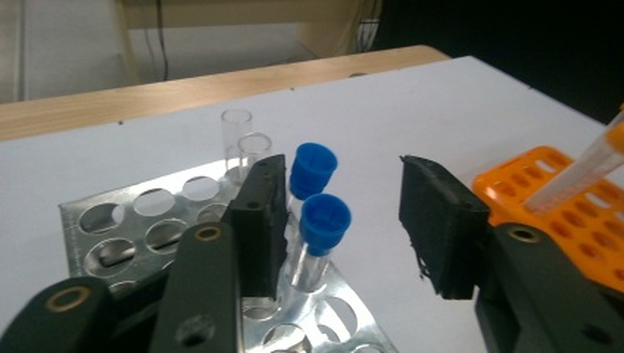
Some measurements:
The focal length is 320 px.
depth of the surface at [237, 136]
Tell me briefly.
Estimated at 0.159 m.
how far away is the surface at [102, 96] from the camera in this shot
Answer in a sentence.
I'd say 0.374 m.
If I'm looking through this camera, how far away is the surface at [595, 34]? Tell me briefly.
0.915 m, roughly.
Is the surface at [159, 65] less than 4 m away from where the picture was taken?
Yep.
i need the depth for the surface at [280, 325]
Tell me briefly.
0.125 m from the camera.
